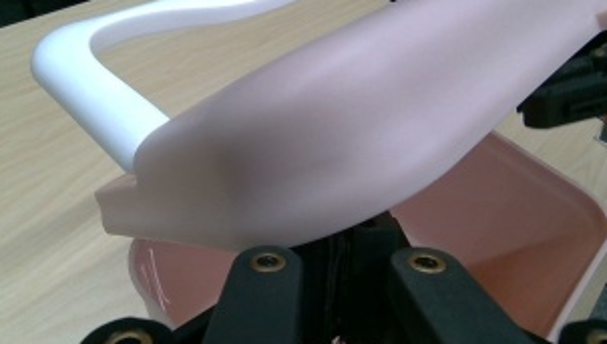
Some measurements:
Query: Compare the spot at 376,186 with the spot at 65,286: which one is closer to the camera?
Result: Looks like the spot at 376,186.
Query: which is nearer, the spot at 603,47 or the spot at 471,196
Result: It looks like the spot at 603,47 is nearer.
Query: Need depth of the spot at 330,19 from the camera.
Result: It's about 574 mm away.
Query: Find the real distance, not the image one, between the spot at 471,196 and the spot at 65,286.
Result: They're about 287 mm apart.
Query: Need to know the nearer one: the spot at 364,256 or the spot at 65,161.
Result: The spot at 364,256, by the look of it.
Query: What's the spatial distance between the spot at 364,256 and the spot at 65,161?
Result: Around 352 mm, point to point.
